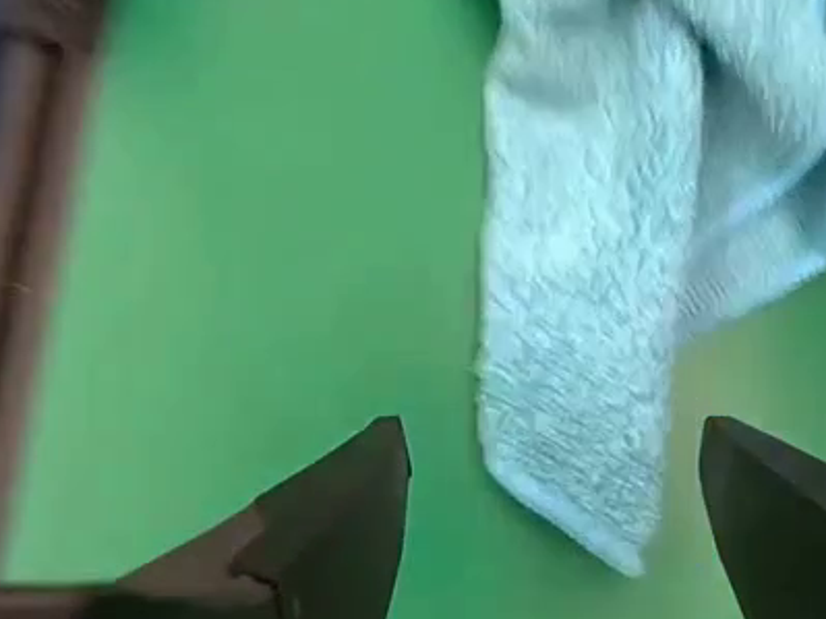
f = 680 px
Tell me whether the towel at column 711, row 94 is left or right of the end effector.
right

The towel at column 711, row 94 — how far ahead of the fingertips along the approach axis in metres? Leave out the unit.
0.074

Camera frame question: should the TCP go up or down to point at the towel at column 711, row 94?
up

